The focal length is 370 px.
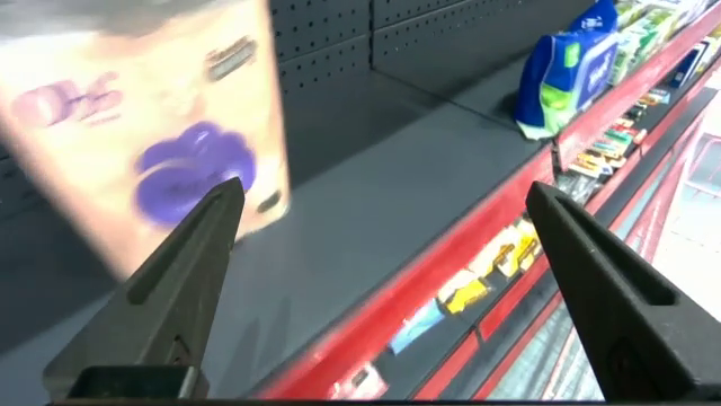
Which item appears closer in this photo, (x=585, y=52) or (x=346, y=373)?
(x=346, y=373)

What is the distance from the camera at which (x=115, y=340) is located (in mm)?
71

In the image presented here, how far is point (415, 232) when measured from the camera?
0.307 meters

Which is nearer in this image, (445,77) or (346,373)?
(346,373)

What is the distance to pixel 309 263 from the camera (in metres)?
0.290

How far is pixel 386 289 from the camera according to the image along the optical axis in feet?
0.890

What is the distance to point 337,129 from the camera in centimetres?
42.4

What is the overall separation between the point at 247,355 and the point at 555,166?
371 mm

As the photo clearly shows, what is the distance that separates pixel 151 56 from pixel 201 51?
2.5 cm

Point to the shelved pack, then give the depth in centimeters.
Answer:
[148, 124], 20.1 centimeters

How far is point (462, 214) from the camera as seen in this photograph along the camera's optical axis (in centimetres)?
32.1

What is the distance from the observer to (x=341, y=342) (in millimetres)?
250

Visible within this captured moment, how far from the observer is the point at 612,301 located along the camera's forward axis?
0.084 metres

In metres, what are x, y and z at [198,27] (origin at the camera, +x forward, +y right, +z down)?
(0.193, -0.084, -0.095)

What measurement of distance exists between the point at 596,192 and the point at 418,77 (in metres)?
0.637

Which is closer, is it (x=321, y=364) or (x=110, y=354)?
(x=110, y=354)

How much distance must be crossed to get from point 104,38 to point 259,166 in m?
0.118

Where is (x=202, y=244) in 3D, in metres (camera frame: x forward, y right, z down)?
(0.099, -0.042, 0.010)
